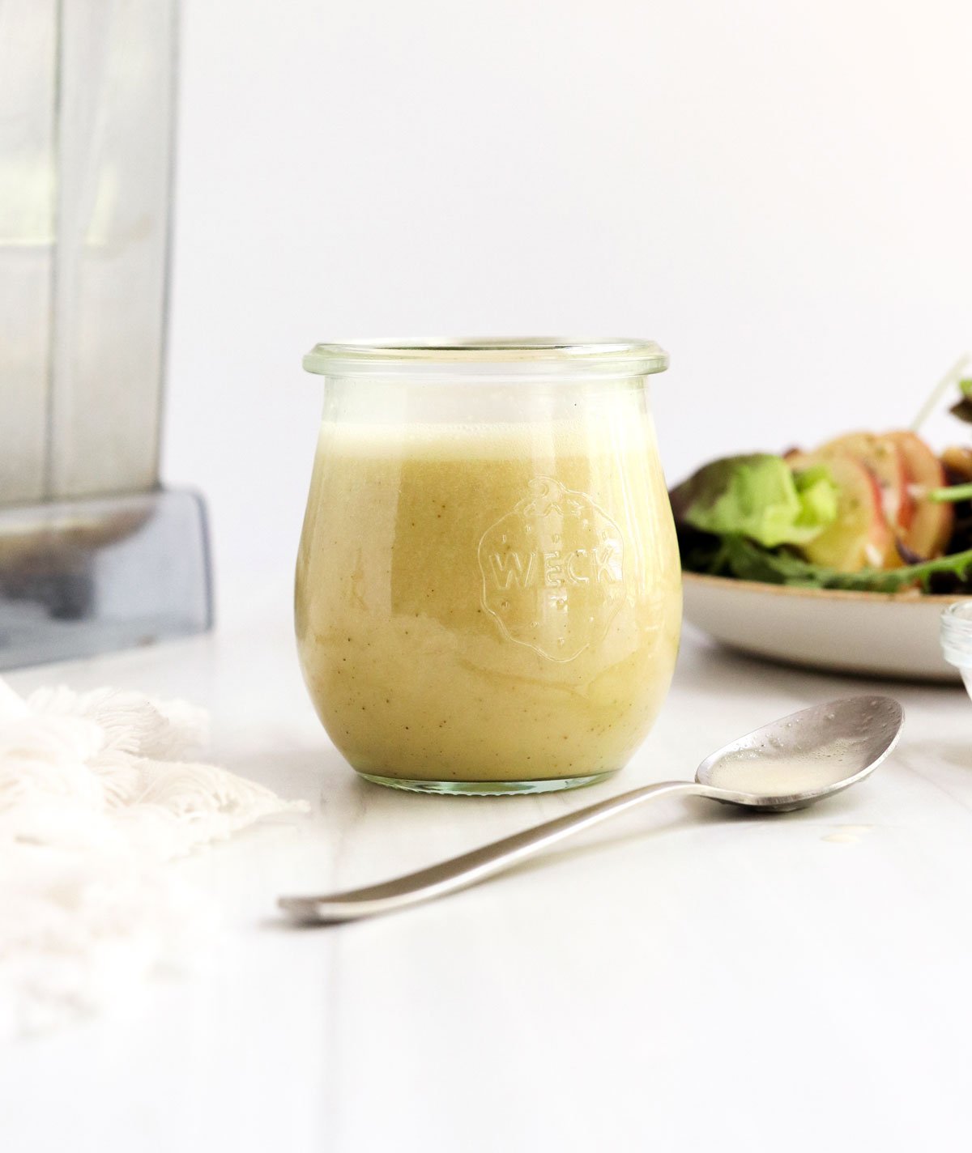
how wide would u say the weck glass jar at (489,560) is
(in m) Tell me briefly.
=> Maybe 0.069 meters.
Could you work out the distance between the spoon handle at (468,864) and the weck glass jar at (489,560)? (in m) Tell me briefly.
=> My estimate is 0.063 meters.
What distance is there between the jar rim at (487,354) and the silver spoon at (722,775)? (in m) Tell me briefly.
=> About 0.090 meters apart.
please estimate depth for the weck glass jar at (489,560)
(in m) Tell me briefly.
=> I'd estimate 0.381 meters.
